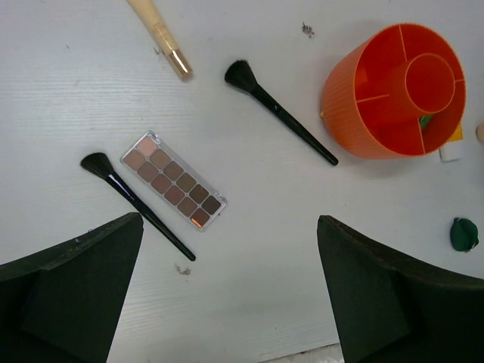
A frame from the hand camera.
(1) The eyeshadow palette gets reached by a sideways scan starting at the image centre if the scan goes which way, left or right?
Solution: Left.
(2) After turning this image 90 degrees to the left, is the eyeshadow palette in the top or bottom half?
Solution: Bottom.
